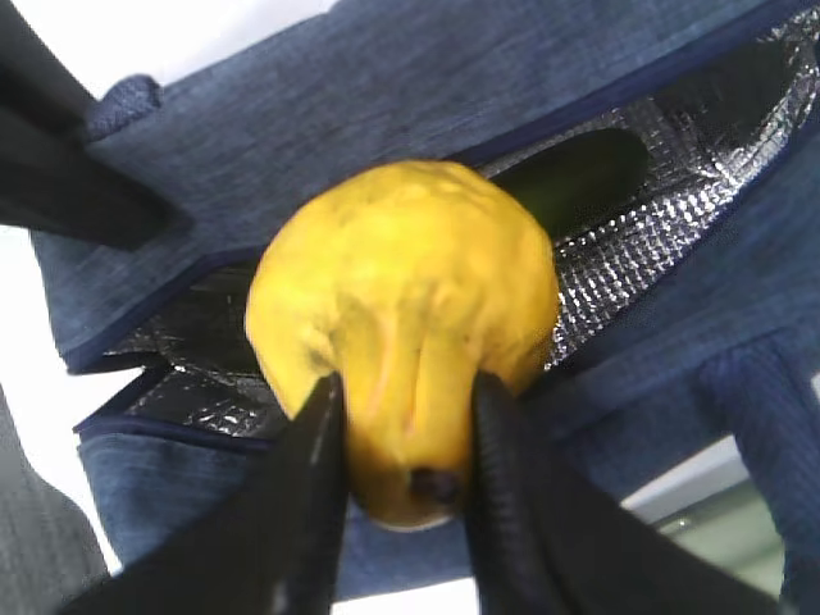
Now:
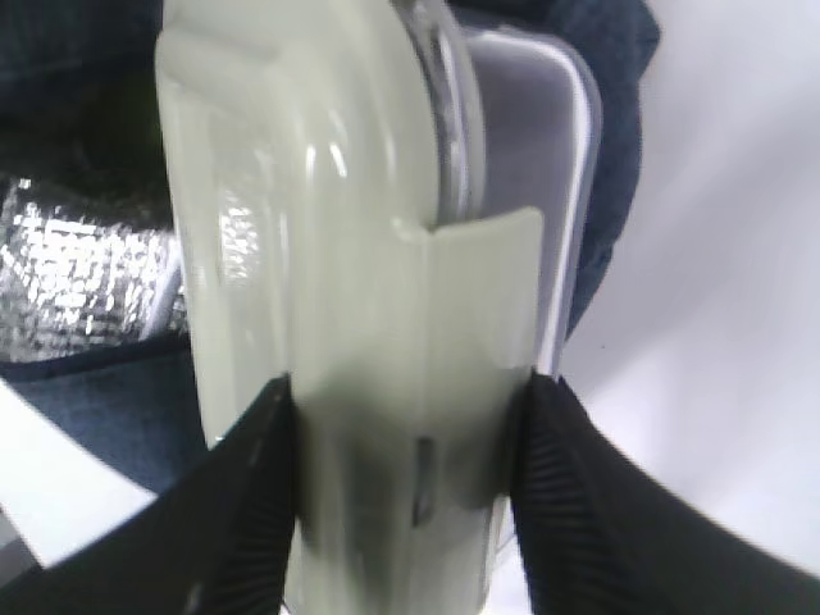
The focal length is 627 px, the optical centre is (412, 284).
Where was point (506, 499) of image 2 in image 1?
on the gripper
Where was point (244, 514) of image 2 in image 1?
on the gripper
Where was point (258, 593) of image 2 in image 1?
on the gripper
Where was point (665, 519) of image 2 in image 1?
on the gripper
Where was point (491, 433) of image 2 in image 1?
moved
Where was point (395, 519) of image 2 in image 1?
out of view
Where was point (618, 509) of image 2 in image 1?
on the gripper
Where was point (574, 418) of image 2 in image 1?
on the gripper
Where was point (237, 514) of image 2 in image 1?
on the gripper
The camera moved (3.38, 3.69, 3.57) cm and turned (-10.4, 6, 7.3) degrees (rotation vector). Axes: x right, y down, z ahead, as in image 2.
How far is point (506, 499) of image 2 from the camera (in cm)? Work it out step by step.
In image 1: it moves with the camera, so can't triangulate
Estimated depth ≈ 12.0 cm
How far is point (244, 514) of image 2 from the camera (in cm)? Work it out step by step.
In image 1: it moves with the camera, so can't triangulate
Estimated depth ≈ 7.6 cm
